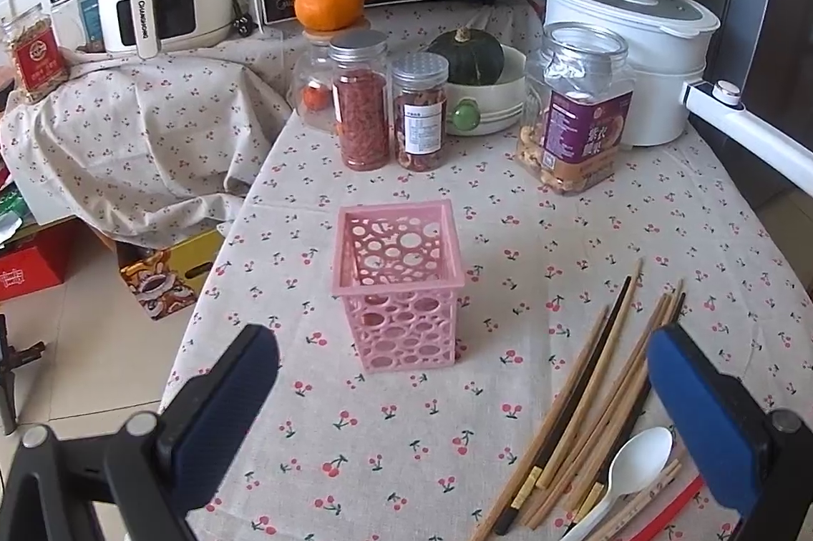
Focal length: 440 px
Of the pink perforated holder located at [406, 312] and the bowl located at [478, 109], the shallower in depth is the pink perforated holder.
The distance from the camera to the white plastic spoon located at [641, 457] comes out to 239 millimeters.
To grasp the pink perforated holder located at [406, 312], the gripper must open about 74 millimeters.
